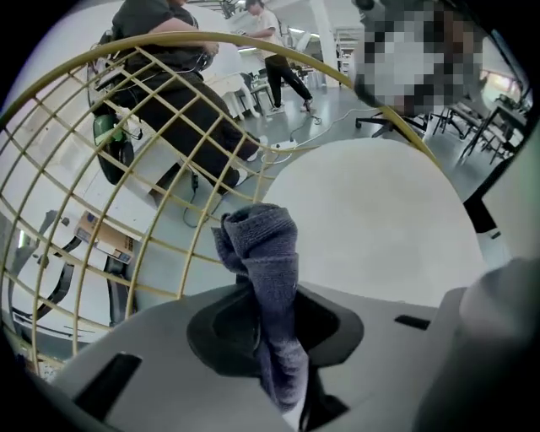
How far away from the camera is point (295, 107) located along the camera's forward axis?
1.60 metres

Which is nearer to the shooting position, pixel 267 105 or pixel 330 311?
pixel 330 311

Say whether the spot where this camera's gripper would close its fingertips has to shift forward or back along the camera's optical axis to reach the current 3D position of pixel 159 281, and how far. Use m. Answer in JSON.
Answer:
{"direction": "forward", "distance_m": 0.599}

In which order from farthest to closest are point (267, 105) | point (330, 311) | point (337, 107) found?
point (267, 105)
point (337, 107)
point (330, 311)

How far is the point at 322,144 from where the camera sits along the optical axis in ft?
3.02

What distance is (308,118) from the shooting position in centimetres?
126.5

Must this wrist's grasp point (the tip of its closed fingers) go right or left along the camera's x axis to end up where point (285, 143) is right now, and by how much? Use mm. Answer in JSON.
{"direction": "right", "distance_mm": 118}

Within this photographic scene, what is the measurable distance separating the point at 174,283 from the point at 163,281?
13.6 centimetres

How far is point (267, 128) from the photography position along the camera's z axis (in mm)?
1359

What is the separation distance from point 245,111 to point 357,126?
186.0cm

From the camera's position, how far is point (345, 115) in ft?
3.73

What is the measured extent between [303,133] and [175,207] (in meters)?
1.43

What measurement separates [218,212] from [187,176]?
35.20 inches

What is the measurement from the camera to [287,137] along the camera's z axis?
112.3 cm

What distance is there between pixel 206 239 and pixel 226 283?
0.32 meters

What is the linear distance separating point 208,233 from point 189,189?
0.68m

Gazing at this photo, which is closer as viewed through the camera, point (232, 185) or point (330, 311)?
point (330, 311)

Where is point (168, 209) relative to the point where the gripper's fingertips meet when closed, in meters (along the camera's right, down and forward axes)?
(-1.049, -0.132, 0.971)

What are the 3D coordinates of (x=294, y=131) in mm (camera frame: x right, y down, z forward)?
(234, -893, 1159)

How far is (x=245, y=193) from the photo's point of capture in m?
0.85

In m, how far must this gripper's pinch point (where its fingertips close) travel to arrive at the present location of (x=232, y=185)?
0.91

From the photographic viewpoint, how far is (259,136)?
129.1 cm

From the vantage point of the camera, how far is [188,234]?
2.671 ft

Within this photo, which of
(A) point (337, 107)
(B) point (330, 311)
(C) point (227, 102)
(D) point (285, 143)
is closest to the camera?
(B) point (330, 311)

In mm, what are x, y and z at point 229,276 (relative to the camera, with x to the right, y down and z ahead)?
(-214, 304, 605)

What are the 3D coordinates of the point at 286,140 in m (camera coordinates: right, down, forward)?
(0.142, -0.727, 1.089)

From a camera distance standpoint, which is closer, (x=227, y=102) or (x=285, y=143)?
(x=285, y=143)
